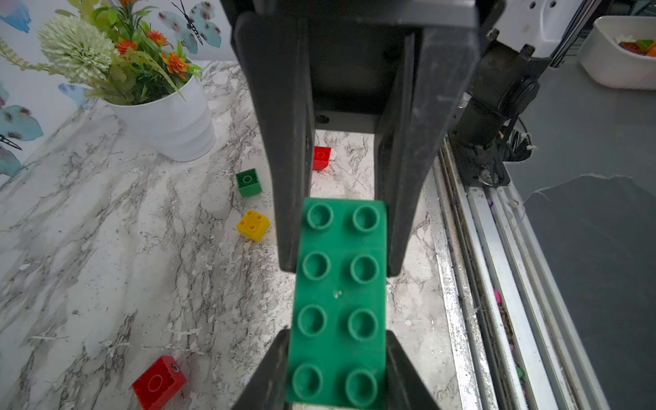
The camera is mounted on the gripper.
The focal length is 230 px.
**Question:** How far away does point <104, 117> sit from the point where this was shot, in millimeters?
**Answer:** It's about 467 millimeters away.

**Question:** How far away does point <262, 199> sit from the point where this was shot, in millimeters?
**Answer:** It's about 360 millimeters away.

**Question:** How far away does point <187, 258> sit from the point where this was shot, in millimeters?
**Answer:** It's about 310 millimeters away.

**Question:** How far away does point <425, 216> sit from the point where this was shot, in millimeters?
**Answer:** It's about 343 millimeters away.

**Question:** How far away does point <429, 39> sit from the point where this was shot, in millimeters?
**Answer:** It's about 64 millimeters away.

